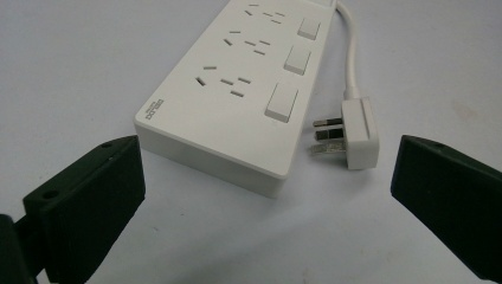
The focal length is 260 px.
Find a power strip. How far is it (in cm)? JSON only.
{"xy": [231, 101], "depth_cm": 14.8}
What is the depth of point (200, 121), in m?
0.138
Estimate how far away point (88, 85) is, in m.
0.171
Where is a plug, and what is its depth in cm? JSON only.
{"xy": [358, 134], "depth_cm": 13.8}
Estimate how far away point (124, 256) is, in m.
0.119
